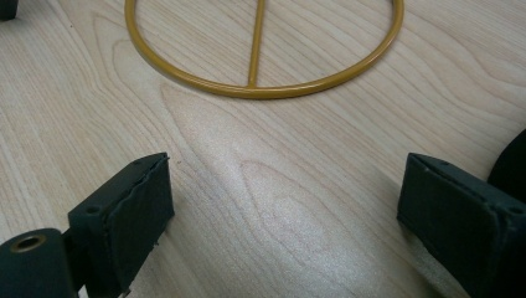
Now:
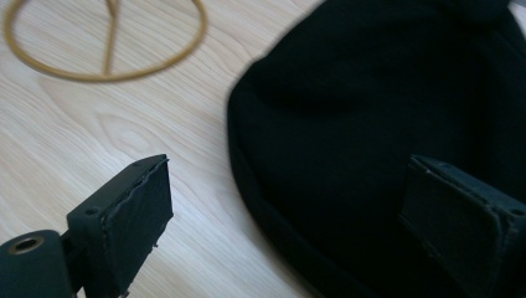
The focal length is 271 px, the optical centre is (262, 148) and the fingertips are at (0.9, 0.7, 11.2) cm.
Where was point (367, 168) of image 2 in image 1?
out of view
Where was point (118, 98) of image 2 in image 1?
[270, 130]
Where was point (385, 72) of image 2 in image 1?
out of view
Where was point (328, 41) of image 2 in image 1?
out of view
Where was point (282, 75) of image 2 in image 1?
out of view
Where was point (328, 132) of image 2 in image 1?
out of view
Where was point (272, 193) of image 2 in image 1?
out of view
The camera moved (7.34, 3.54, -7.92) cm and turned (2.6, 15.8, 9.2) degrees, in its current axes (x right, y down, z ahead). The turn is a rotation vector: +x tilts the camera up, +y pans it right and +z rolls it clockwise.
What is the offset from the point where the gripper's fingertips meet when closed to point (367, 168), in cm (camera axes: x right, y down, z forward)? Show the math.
In image 1: out of view, so can't triangulate
Depth ≈ 12.8 cm
Right of the camera = (x − centre x) × depth ÷ focal length = (367 − 262) × 12.8 ÷ 271 = 5.0 cm
Down from the camera = (y − centre y) × depth ÷ focal length = (168 − 148) × 12.8 ÷ 271 = 0.9 cm
From the fingertips = (right, down, depth) − fingertips = (5.0, 0.9, 12.8) − (0.9, 0.7, 11.2) = (4.1, 0.2, 1.6) cm
Between the fingers? maybe
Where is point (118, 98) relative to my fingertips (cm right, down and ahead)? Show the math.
In image 1: (270, 130)
Lens distortion: small
Corrected for the turn = (270, 130) rotated by (-2.6, -15.8, -9.2) degrees = (192, 147)
Disparity in x = 192 − 118 = 74 px
Pixels from centre = 192 − 262 = -70 px
Depth = (focal length × move right − pixels from centre × move ahead) ÷ disparity = (271 × 7.34 − (-70) × (-7.92)) ÷ 74 = (1989.14 − 554.4) ÷ 74 = 1434.74 ÷ 74 = 19.4 cm
Right of the camera = (x − centre x) × depth ÷ focal length = (118 − 262) × 19.4 ÷ 271 = -10.3 cm
Down from the camera = (y − centre y) × depth ÷ focal length = (98 − 148) × 19.4 ÷ 271 = -3.6 cm
From the fingertips = (right, down, depth) − fingertips = (-10.3, -3.6, 19.4) − (0.9, 0.7, 11.2) = (-11.2, -4.3, 8.2) cm
Between the fingers? no
